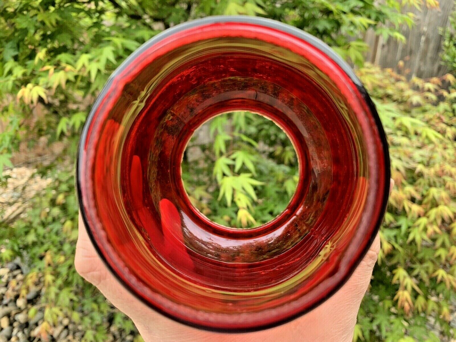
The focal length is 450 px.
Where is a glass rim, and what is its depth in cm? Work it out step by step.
Pixel: (281, 29)
Endpoints: (156, 309), (304, 31)
Size in pixels = √((304 - 156)² + (309 - 31)²) = 315 px
Real size ≈ 9.8 cm
Distance = focal length · real size / size in pixels = 450 · 9.8 / 315 = 14.0 cm
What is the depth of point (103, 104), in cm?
14.2
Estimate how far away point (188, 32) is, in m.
0.141
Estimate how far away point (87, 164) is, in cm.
14.3
